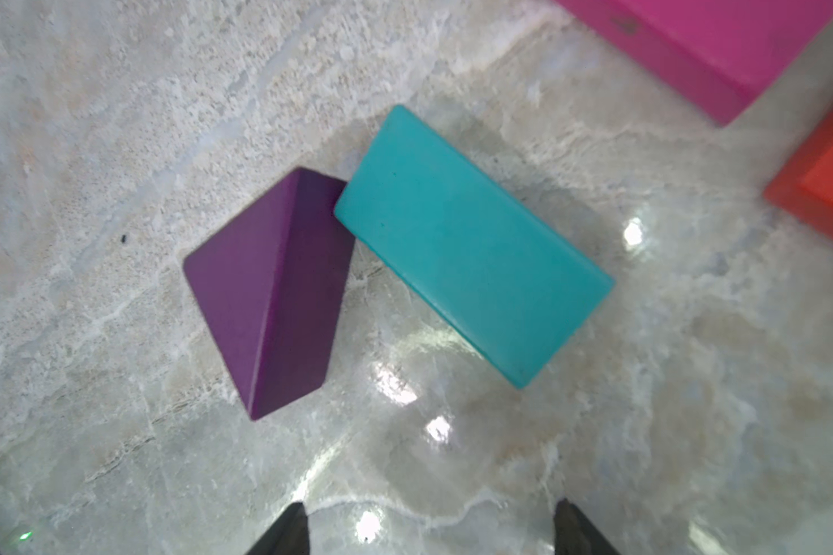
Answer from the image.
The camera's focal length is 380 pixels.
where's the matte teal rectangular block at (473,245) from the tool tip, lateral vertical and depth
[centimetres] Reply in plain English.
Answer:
The move is 0.7 cm right, 6.2 cm up and 1.6 cm forward.
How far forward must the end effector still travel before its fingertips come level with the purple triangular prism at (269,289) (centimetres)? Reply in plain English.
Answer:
Around 1.5 cm to go.
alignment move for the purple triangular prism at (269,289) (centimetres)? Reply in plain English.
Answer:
3.8 cm left and 5.3 cm up, then it's aligned.
